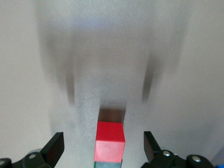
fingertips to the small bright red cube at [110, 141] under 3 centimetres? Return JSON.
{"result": true}

